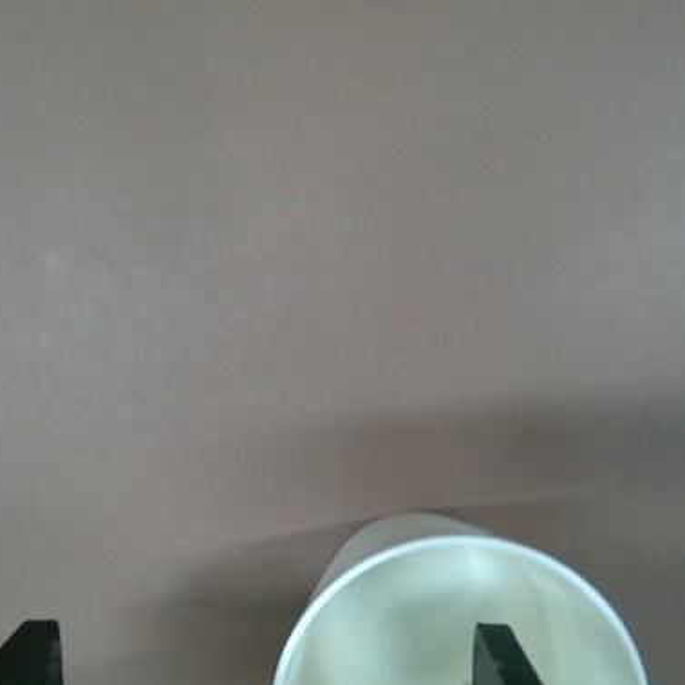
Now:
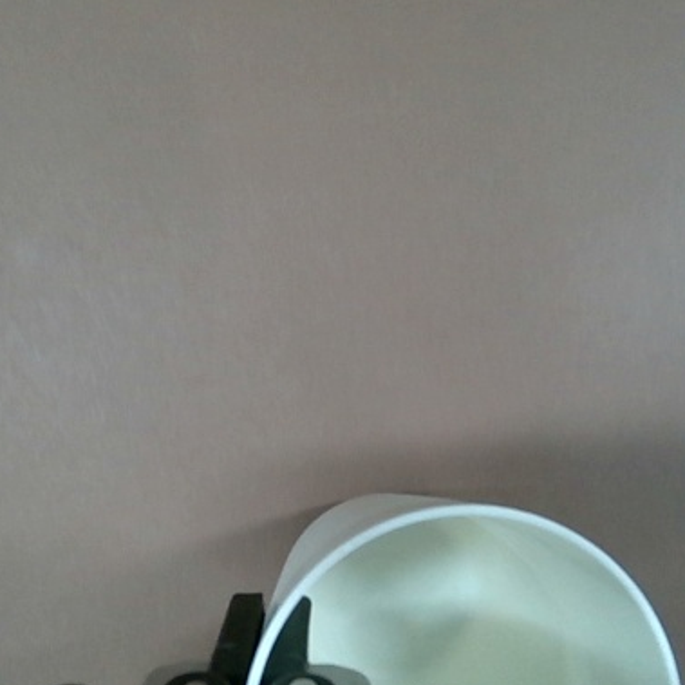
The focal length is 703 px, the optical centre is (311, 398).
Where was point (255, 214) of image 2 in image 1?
[270, 226]
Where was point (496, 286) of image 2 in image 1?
[494, 294]
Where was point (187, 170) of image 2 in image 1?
[206, 185]
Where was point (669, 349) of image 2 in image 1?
[653, 353]
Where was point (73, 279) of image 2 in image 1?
[101, 287]
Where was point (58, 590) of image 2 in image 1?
[93, 573]
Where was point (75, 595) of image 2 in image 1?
[108, 578]
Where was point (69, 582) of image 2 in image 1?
[103, 566]
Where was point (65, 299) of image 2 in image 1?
[94, 306]
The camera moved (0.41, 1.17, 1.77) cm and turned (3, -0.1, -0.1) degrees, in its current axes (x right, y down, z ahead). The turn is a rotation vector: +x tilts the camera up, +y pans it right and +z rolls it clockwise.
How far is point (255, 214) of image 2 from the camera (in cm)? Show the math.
In image 1: (270, 226)
Lens distortion: small
Without the rotation = (270, 226) rotated by (-3, 0.1, 0.1) degrees = (272, 264)
Parallax in y = 264 − 214 = 50 px
Pixels from centre = 264 − 398 = -134 px
Depth = (focal length × move down − pixels from centre × move ahead) / parallax = (703 × 1.17 − (-134) × 1.77) / 50 = (822.51 − (-237.18)) / 50 = 1059.69 / 50 = 21.2 cm
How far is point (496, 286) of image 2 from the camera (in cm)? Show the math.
In image 1: (494, 294)
Lens distortion: small
Without the rotation = (494, 294) rotated by (-3, 0.1, 0.1) degrees = (494, 332)
Parallax in y = 332 − 286 = 46 px
Pixels from centre = 332 − 398 = -66 px
Depth = (focal length × move down − pixels from centre × move ahead) / parallax = (703 × 1.17 − (-66) × 1.77) / 46 = (822.51 − (-116.82)) / 46 = 939.33 / 46 = 20.4 cm
